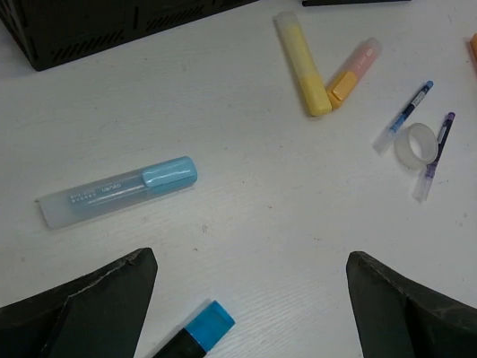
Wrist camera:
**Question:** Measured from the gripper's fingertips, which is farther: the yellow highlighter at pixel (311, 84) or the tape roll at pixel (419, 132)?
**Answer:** The tape roll

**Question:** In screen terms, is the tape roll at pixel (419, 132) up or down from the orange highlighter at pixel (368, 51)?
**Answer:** Down

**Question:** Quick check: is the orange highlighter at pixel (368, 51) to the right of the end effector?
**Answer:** Yes

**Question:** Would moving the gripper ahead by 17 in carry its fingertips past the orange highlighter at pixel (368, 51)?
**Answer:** Yes

